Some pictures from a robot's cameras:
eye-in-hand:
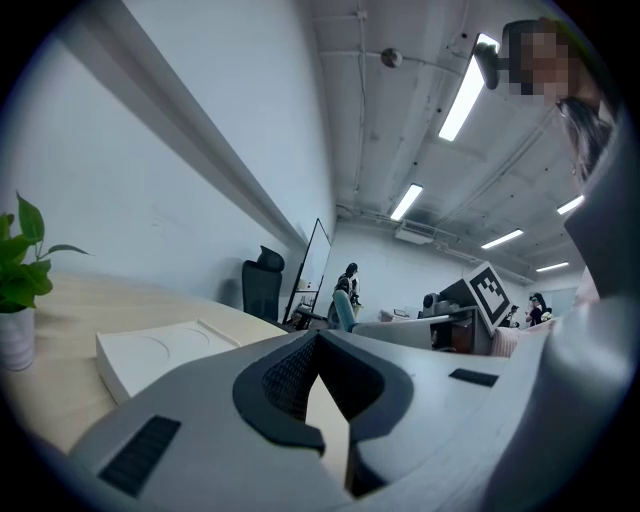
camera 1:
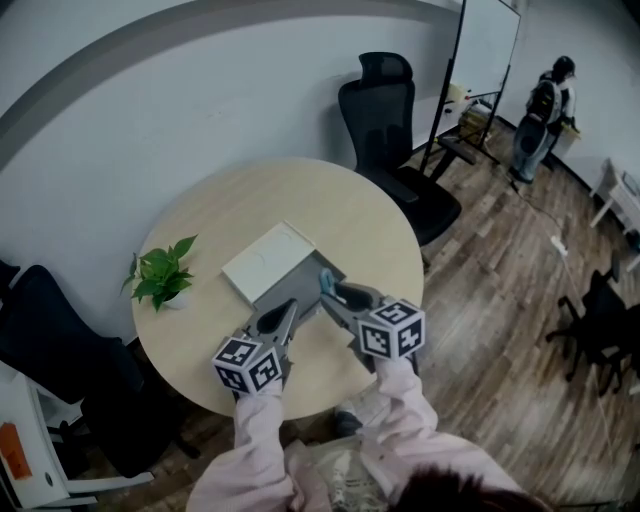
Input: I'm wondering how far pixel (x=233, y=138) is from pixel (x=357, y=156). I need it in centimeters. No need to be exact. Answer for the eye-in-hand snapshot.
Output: Approx. 220 cm
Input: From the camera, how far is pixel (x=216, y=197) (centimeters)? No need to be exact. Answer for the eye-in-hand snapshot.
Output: Approx. 78 cm
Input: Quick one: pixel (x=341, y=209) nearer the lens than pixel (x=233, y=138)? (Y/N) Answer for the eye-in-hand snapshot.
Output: N
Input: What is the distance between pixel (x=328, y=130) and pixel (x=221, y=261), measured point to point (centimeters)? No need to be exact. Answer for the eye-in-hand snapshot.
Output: Approx. 224 cm
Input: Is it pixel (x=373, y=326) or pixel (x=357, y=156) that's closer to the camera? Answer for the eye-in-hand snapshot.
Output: Pixel (x=373, y=326)
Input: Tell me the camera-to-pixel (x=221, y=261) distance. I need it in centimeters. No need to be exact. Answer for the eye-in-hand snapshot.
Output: Approx. 96 cm
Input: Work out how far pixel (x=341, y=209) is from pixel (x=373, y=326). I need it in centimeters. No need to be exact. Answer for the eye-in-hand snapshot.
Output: Approx. 419 cm
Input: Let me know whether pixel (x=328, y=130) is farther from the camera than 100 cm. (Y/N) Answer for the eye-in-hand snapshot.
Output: Y
